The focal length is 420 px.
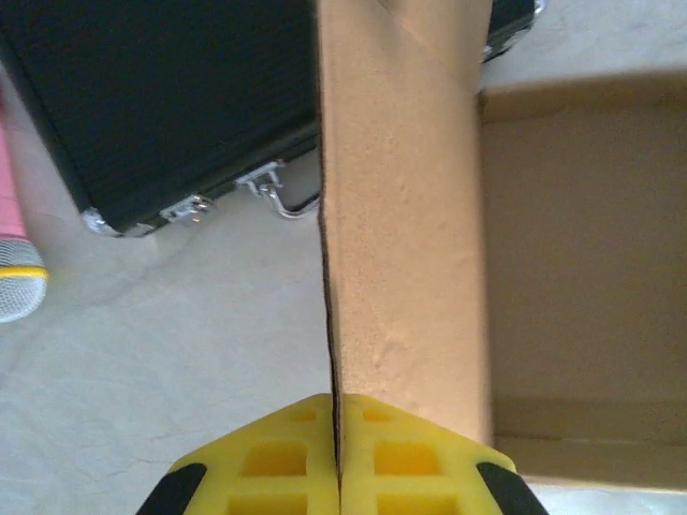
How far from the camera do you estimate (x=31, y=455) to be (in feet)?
0.987

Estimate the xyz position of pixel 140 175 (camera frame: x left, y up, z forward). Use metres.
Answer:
(0.110, 0.047, 0.234)

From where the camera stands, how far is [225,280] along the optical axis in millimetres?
300

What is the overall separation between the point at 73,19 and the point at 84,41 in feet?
0.043

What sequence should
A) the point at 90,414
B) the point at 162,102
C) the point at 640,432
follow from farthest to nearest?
the point at 90,414, the point at 640,432, the point at 162,102

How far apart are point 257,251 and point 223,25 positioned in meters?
0.142

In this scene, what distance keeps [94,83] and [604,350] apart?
34.3 centimetres

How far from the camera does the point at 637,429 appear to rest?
0.838ft

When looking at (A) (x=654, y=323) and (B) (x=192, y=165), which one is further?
(A) (x=654, y=323)

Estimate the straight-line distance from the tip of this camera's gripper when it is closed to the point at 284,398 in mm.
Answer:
221

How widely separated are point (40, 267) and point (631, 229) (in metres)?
0.383

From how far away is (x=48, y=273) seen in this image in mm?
299

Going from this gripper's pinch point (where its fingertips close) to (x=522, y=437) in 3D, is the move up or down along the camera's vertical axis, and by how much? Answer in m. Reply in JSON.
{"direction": "down", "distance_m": 0.078}

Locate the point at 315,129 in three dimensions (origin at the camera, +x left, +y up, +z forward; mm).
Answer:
(13, 76, 245)

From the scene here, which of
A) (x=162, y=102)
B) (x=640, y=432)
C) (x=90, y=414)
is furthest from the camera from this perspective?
(x=90, y=414)

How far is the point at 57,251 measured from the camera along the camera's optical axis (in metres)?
0.299

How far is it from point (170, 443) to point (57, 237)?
0.168 meters

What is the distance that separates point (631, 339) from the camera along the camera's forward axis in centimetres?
26.0

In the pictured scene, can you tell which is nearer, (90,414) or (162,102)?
(162,102)

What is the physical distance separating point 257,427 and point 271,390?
0.238 meters

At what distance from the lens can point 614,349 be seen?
0.859 feet

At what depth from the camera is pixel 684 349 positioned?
0.836ft

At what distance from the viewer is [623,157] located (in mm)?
263

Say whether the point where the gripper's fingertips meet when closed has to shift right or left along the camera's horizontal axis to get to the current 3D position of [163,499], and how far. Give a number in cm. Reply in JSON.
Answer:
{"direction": "left", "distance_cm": 2.4}

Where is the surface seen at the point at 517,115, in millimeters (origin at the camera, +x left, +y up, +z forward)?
(-116, 92, 268)

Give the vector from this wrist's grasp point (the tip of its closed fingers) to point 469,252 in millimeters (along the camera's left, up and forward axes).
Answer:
(-78, 39, 158)
